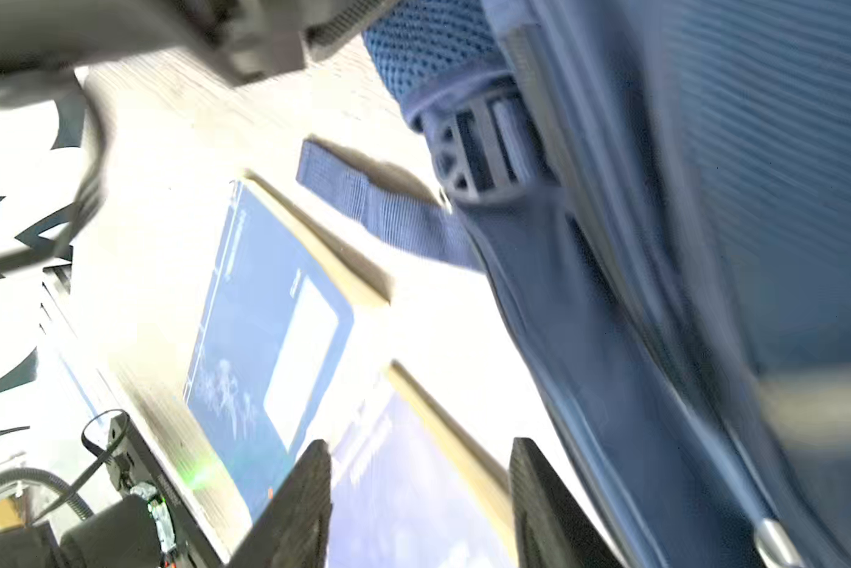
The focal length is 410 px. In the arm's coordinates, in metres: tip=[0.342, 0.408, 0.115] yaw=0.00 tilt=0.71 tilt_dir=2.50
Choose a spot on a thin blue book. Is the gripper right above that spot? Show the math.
Thin blue book: at (284, 298)
Spot straight below the gripper: (545, 340)
Gap right in the image ≈ -0.145 m
Gap up in the image ≈ 0.001 m
Image right, in the arm's axes = (cos(yaw), sin(yaw)) = (cos(0.00), sin(0.00)) = (1.000, 0.000)
Image up, in the arm's axes = (-sin(yaw), cos(yaw)) = (0.000, 1.000)
Move = gap right × image right + gap up × image up = -0.145 × (1.000, 0.000) + 0.001 × (0.000, 1.000) = (-0.145, 0.001) m
New position = tip + move = (0.342, 0.408) + (-0.145, 0.001) = (0.197, 0.409) m
Distance to move = √((-0.145)² + 0.001²) = 0.145 m
Lined up (within 0.02 m)? 0.145 ≥ 0.02, so no
